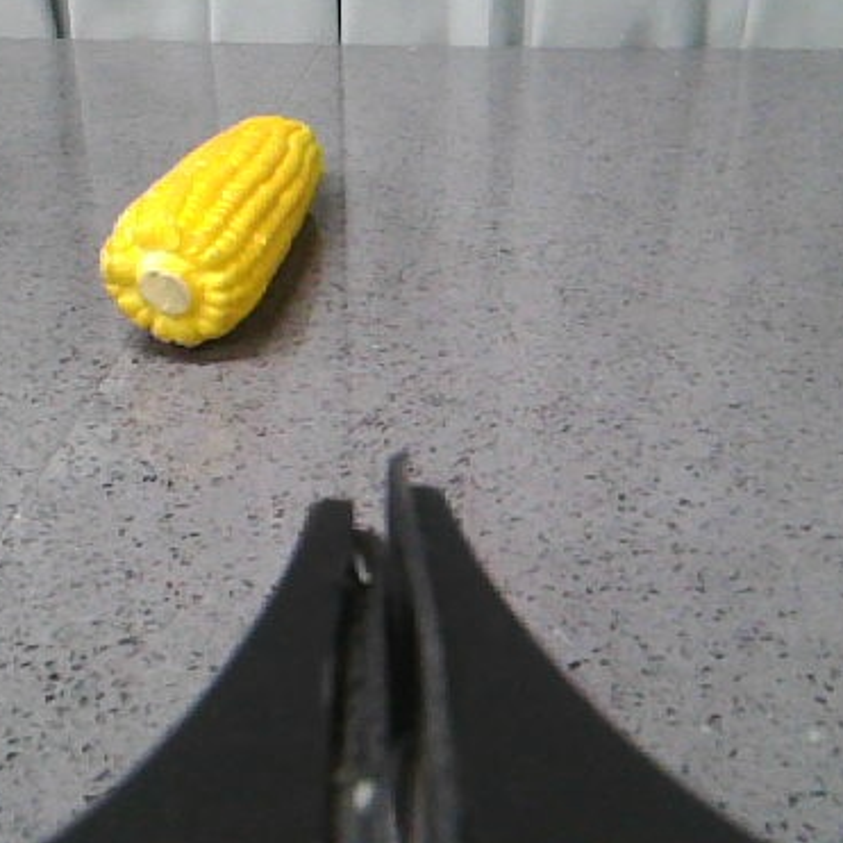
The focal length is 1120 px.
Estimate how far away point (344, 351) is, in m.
0.358
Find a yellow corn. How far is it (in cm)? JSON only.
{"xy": [192, 255], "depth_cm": 33.7}
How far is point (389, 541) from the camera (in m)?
0.102
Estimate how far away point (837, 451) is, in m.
0.303
